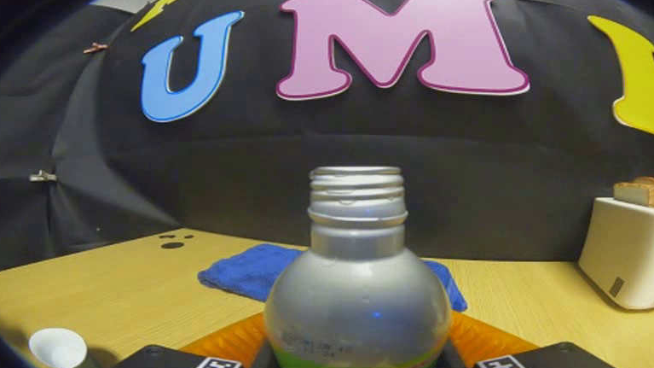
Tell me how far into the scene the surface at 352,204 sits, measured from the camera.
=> About 8.0 cm.
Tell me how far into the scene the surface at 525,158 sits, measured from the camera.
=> About 32.7 cm.
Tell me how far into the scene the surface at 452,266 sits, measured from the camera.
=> About 39.7 cm.
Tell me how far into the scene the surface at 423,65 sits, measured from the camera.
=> About 34.9 cm.
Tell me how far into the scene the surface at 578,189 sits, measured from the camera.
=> About 29.7 cm.
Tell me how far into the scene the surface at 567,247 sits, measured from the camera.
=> About 32.7 cm.
